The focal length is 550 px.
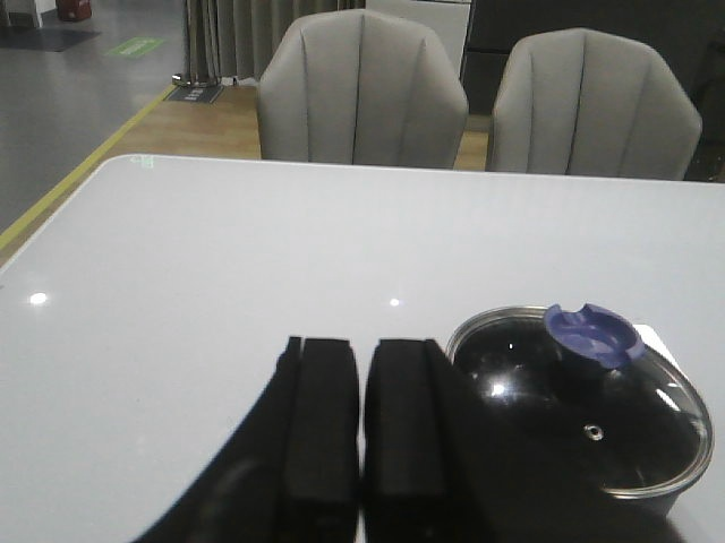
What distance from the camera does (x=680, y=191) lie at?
3.008 feet

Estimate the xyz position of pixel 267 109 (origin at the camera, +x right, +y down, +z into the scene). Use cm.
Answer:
(-21.0, -30.2, 122.2)

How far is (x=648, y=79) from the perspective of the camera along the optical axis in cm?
129.1

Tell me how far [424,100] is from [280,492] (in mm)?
1274

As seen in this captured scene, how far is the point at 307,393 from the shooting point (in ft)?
0.312

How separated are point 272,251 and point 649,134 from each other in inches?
40.71

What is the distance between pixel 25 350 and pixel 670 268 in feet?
2.343

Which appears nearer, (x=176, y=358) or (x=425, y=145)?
(x=176, y=358)

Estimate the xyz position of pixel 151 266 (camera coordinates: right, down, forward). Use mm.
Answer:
(-236, 22, 620)

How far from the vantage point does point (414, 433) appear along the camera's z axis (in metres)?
0.087

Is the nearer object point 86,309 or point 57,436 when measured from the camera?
point 57,436

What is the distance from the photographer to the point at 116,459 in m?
0.409

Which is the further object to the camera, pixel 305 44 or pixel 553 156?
pixel 553 156

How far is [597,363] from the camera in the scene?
332mm

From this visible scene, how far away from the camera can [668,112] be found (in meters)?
1.266

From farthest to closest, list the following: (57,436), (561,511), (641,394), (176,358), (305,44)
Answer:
(305,44), (176,358), (57,436), (641,394), (561,511)

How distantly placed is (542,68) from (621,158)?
293mm

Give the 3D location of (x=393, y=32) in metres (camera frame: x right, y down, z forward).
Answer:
(0.071, -0.501, 1.303)

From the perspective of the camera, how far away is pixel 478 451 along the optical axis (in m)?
0.078

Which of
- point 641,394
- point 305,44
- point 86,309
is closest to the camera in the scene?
point 641,394

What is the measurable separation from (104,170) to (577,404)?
719mm

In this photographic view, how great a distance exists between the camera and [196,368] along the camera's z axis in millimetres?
492

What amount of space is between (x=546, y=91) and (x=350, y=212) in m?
0.768
